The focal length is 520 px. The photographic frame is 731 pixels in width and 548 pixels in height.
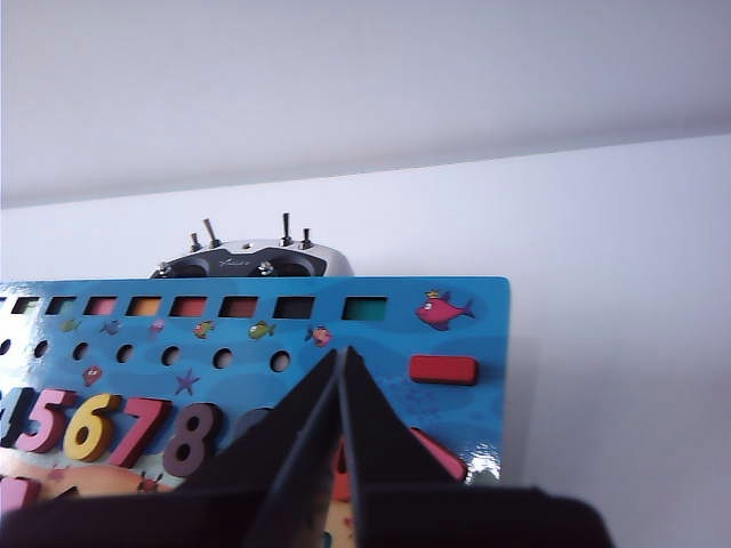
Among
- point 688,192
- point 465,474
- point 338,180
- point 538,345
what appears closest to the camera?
point 465,474

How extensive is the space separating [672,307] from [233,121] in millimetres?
496

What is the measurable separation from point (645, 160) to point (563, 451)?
0.302 metres

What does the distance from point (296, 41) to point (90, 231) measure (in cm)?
35.4

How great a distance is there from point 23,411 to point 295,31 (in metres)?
0.405

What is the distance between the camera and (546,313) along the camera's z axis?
0.369 metres

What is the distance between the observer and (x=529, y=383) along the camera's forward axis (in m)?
0.332

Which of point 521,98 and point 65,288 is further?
point 521,98

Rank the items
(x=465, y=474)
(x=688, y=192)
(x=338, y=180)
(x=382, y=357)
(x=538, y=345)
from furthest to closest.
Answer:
(x=338, y=180) > (x=688, y=192) > (x=538, y=345) > (x=382, y=357) > (x=465, y=474)

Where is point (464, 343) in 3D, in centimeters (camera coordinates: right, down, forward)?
(4.9, 3.7, 27.3)

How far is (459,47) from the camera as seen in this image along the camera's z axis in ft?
1.615

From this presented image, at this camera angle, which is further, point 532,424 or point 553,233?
point 553,233

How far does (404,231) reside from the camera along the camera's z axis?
50.6 cm

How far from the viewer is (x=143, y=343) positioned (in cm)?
34.4

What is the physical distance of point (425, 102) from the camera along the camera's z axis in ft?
1.783

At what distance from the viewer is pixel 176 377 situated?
0.320m

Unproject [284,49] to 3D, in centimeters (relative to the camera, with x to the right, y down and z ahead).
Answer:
(-8.9, -22.9, 53.6)

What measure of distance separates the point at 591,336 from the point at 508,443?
0.095 m

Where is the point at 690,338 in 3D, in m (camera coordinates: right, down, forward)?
(0.197, 0.041, 0.324)

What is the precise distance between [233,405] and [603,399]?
0.218 m

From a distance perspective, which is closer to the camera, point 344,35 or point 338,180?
point 344,35

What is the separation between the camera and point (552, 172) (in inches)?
19.61

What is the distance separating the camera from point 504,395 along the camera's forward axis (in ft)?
0.840
